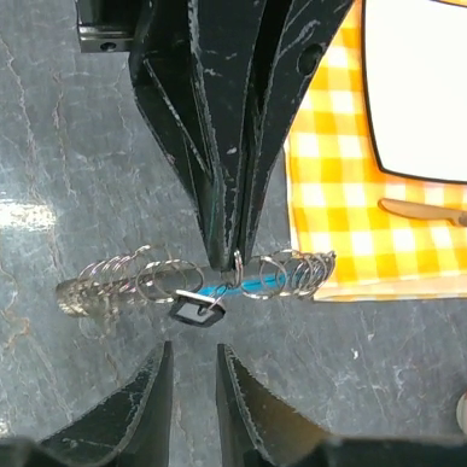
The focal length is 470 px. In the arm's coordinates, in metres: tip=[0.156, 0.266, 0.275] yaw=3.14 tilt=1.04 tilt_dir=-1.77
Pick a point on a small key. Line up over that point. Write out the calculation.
Small key: pixel (198, 310)
Spot straight below the gripper: (99, 358)
Gap right in the picture ~ 0.015 m
Gap up in the picture ~ 0.019 m
Picture right, in the arm's axes = (cos(yaw), sin(yaw)) = (cos(3.14), sin(3.14)) = (-1.000, 0.002)
Picture up, in the arm's axes = (-sin(yaw), cos(yaw)) = (-0.002, -1.000)
Move = gap right * picture right + gap up * picture up = 0.015 * (-1.000, 0.002) + 0.019 * (-0.002, -1.000) = (-0.015, -0.019) m
New position = tip + move = (0.156, 0.266) + (-0.015, -0.019) = (0.141, 0.247) m
Distance to move = sqrt((-0.015)**2 + (-0.019)**2) = 0.024 m
Lined up before the move (within 0.02 m)? 0.024 >= 0.02, so no
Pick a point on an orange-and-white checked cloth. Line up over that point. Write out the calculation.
Orange-and-white checked cloth: pixel (391, 256)
Spot straight below the gripper: (99, 358)
Gap right in the picture ~ 0.295 m
Gap up in the picture ~ 0.104 m
Picture right, in the arm's axes = (cos(yaw), sin(yaw)) = (cos(3.14), sin(3.14)) = (-1.000, 0.002)
Picture up, in the arm's axes = (-sin(yaw), cos(yaw)) = (-0.002, -1.000)
Move = gap right * picture right + gap up * picture up = 0.295 * (-1.000, 0.002) + 0.104 * (-0.002, -1.000) = (-0.295, -0.103) m
New position = tip + move = (0.156, 0.266) + (-0.295, -0.103) = (-0.139, 0.163) m
Distance to move = sqrt((-0.295)**2 + (-0.103)**2) = 0.312 m
Lined up before the move (within 0.02 m)? 0.312 >= 0.02, so no
